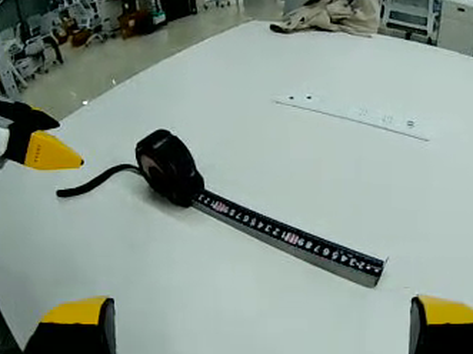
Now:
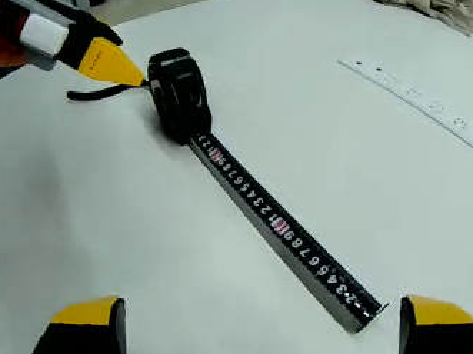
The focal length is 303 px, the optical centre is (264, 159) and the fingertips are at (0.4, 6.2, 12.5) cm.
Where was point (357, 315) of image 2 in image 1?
[372, 273]
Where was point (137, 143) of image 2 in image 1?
[148, 217]
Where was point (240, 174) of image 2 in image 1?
[245, 213]
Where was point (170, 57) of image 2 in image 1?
[157, 140]
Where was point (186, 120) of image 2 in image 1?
[185, 187]
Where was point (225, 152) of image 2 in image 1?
[225, 201]
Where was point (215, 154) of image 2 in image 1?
[218, 206]
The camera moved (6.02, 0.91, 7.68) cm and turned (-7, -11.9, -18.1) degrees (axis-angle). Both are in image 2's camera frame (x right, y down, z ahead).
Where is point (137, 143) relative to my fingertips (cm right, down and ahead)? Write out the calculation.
Match in image 1: (148, 217)
Lens distortion: small
With the camera's turn undone = (148, 217) rotated by (7, 11.9, 18.1) degrees = (210, 151)
Disparity in x = 210 − 137 = 73 px
Pixels from centre = 210 − 264 = -54 px
Depth = (focal length × move right − pixels from centre × move ahead) ÷ disparity = (303 × 6.02 − (-54) × 7.68) ÷ 73 = (1824.06 − (-414.72)) ÷ 73 = 2238.78 ÷ 73 = 30.7 cm
Right of the camera ≈ -13.6 cm
Down from the camera ≈ -1.8 cm
Offset = (right, down, depth) − fingertips = (-13.6, -1.8, 30.7) − (0.4, 6.2, 12.5) = (-14.0, -8.0, 18.2) cm
Would closing now pinch that exact spot? no
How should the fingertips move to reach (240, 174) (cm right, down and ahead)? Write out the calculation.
Match in image 1: (245, 213)
Lens distortion: small
With the camera's turn undone = (245, 213) rotated by (7, 11.9, 18.1) degrees = (297, 177)
Disparity in x = 297 − 240 = 57 px
Pixels from centre = 297 − 264 = 33 px
Depth = (focal length × move right − pixels from centre × move ahead) ÷ disparity = (303 × 6.02 − 33 × 7.68) ÷ 57 = (1824.06 − 253.44) ÷ 57 = 1570.62 ÷ 57 = 27.6 cm
Right of the camera = (x − centre x) × depth ÷ focal length = (240 − 264) × 27.6 ÷ 303 = -2.2 cm
Down from the camera = (y − centre y) × depth ÷ focal length = (174 − 159) × 27.6 ÷ 303 = 1.4 cm
Offset = (right, down, depth) − fingertips = (-2.2, 1.4, 27.6) − (0.4, 6.2, 12.5) = (-2.6, -4.8, 15.1) cm
Would closing now pinch that exact spot? no
